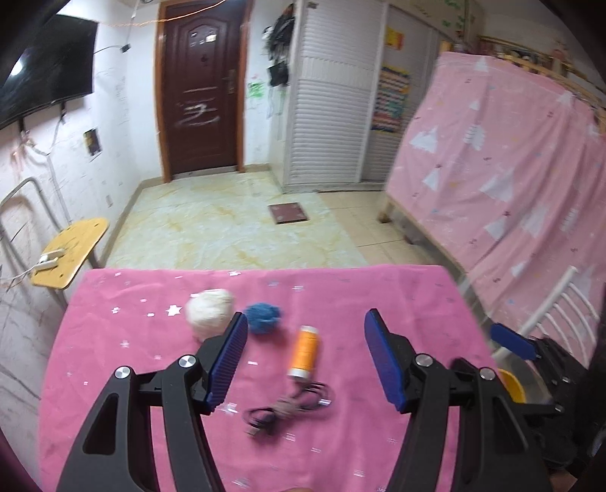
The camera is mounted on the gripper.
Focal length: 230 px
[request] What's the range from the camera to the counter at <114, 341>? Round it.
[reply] around 0.19 meters
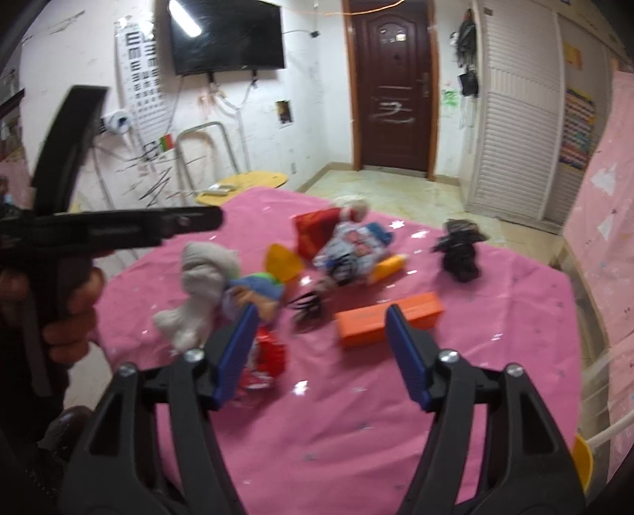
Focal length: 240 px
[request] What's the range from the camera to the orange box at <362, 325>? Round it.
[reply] around 0.18 meters
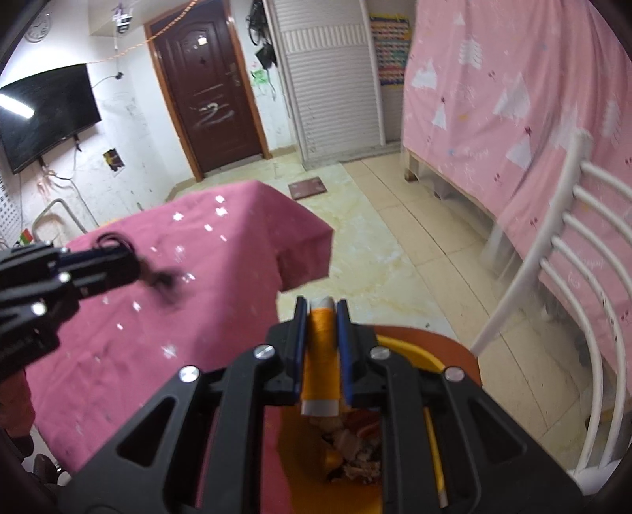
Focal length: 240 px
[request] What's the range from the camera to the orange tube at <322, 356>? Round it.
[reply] around 0.10 meters
